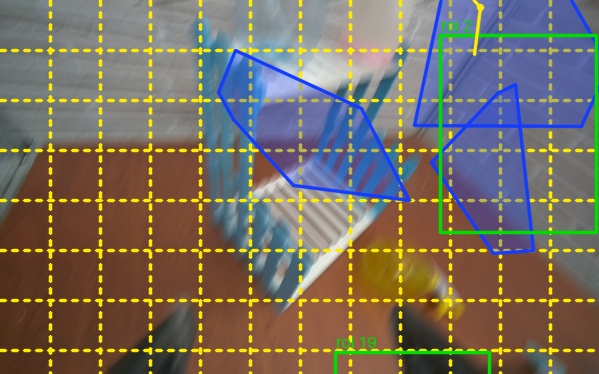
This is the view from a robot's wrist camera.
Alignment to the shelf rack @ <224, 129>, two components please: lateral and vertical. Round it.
Left by 3in, up by 2in
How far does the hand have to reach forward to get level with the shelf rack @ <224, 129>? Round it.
7in
